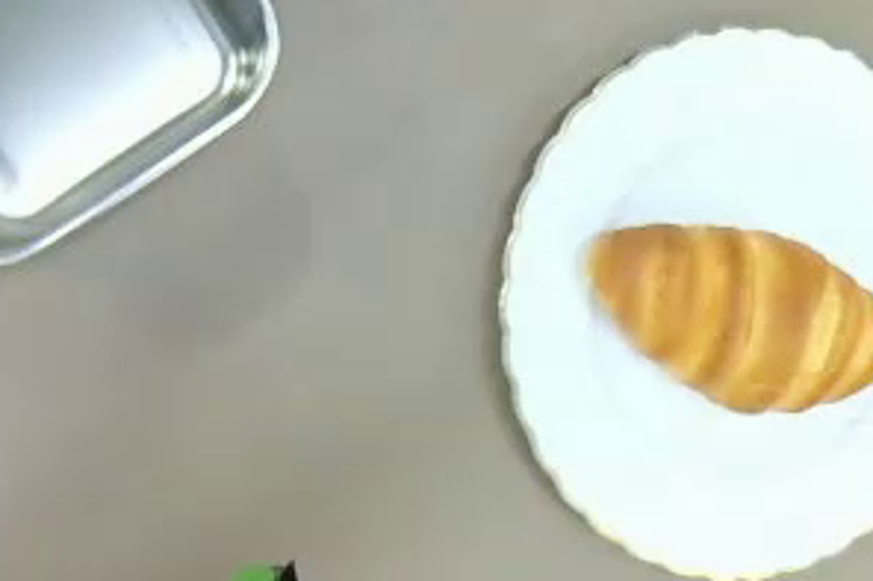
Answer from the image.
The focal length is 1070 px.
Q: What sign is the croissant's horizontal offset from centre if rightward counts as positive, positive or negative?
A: positive
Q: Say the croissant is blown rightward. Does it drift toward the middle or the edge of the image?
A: the edge
